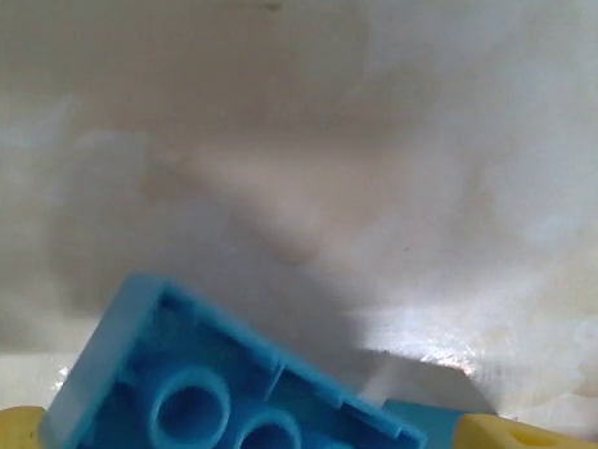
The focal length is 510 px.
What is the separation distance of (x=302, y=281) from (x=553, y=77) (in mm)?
60

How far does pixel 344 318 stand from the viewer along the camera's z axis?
0.109 metres

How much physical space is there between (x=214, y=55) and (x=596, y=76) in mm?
70

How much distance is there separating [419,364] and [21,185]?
9.2cm

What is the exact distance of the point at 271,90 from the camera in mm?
89

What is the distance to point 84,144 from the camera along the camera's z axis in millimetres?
86

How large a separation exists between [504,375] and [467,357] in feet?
0.040

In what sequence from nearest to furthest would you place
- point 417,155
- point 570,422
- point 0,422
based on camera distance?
point 0,422, point 417,155, point 570,422

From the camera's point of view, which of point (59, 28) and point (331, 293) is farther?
point (331, 293)

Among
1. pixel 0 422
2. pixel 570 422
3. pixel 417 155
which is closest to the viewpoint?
pixel 0 422

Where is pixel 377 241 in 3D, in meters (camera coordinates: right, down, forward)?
(0.016, 0.003, 0.104)

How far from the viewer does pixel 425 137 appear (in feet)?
0.319

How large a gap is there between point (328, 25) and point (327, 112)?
14 millimetres

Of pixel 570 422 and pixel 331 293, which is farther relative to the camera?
pixel 570 422

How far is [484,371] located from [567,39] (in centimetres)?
7.2

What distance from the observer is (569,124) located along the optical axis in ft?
0.334

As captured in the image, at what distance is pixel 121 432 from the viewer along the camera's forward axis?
8.3cm

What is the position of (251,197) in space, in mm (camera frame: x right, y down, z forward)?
(-9, -5, 95)

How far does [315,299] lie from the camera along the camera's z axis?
0.106 meters

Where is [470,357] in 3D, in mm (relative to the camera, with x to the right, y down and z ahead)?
(39, 31, 119)

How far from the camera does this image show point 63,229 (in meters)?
0.090

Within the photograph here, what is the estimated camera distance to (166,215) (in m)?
0.093

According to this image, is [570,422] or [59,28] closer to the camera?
[59,28]
